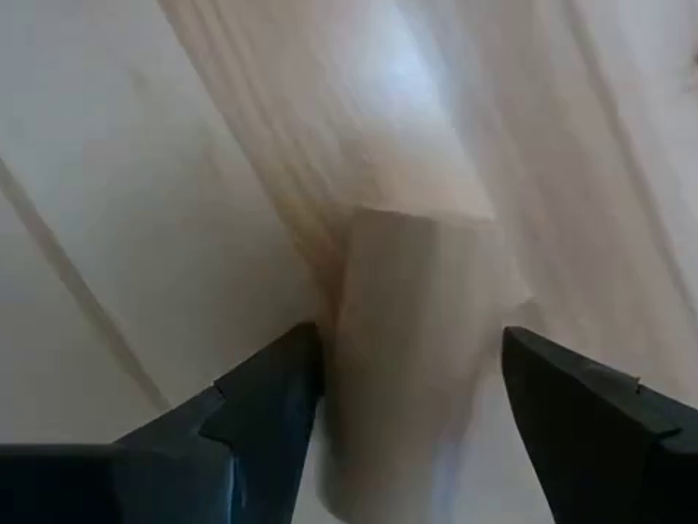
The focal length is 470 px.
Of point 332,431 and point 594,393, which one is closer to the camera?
point 594,393

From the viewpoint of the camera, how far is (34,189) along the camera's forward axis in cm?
10.2

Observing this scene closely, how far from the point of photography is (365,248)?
0.098 metres

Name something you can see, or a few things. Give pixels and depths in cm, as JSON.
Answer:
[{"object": "cylinder", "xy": [409, 342], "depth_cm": 9.5}]

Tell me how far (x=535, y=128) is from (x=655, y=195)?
0.034m

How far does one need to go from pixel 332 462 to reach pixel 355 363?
0.026 meters

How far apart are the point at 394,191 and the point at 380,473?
0.201 feet

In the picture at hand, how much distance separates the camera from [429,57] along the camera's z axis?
0.331 feet

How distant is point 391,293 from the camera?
0.310 ft

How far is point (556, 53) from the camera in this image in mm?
102

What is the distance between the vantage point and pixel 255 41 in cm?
9.9

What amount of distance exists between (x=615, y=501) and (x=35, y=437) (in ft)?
0.395

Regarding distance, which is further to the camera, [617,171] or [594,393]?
[617,171]

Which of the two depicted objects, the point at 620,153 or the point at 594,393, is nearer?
the point at 594,393

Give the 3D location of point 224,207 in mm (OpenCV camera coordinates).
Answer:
(-27, -12, 105)

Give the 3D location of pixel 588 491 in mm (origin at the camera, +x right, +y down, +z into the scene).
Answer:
(37, 36, 71)

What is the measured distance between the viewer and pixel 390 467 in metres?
0.100

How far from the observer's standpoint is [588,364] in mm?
81
